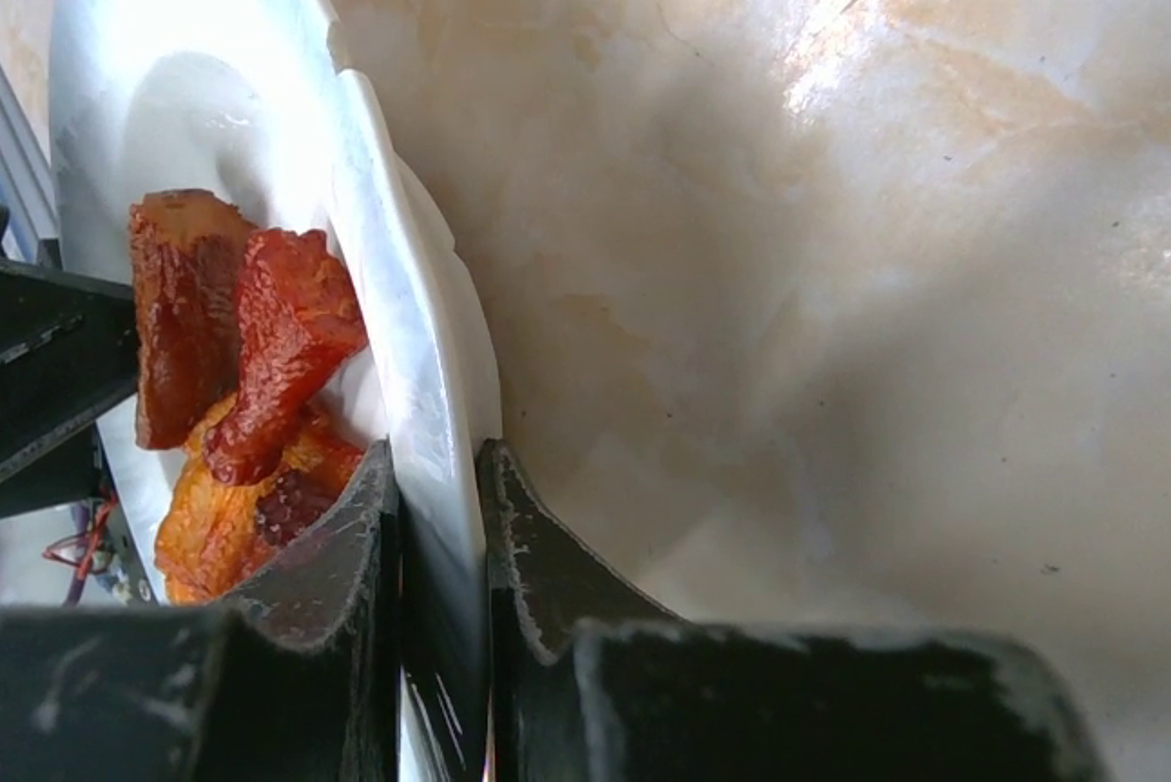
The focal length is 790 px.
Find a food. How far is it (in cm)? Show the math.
Pixel: (189, 233)
Edges: (191, 191), (191, 427)
Span in the image = 427 - 191 = 236 px
True span ≈ 5.7 cm
Depth = focal length * true span / span in the image = 790 * 5.7 / 236 = 19.1 cm
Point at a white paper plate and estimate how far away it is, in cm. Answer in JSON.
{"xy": [211, 97], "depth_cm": 17.4}
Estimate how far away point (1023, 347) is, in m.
0.094
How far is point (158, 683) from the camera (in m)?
0.033
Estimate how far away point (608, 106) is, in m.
0.135
